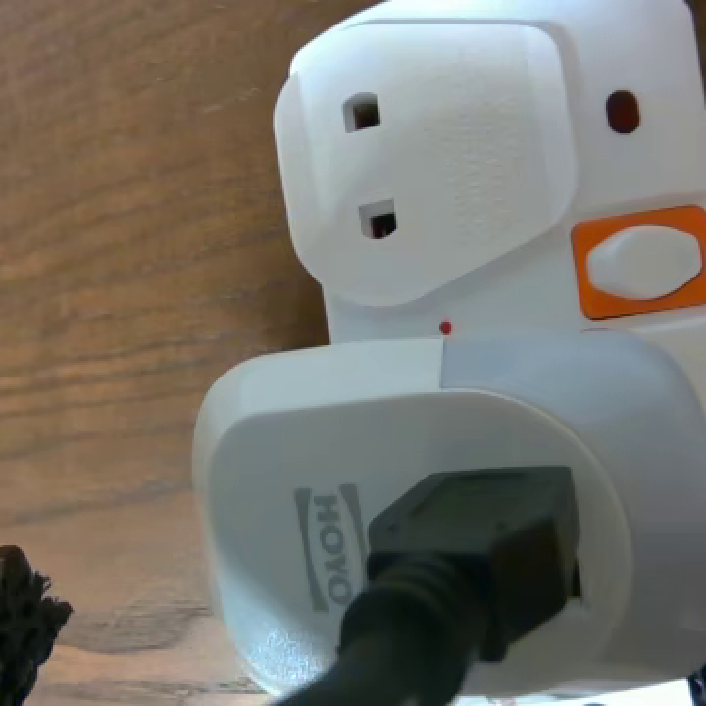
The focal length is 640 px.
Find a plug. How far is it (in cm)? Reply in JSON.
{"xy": [422, 128], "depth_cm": 10.2}
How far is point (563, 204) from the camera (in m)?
0.097
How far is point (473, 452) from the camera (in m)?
0.072
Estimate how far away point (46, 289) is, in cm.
16.4
